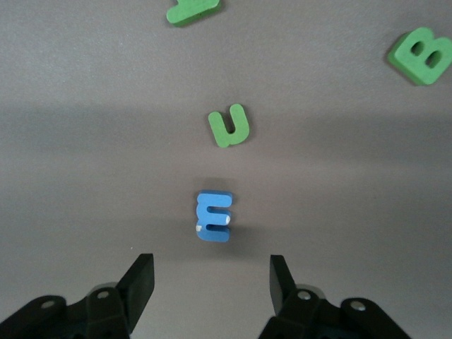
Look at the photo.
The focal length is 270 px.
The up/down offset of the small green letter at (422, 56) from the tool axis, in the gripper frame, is 129mm up.
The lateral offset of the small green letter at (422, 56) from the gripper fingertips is 122mm right.
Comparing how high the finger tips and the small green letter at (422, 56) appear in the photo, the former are lower.
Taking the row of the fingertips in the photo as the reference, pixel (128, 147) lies above it.
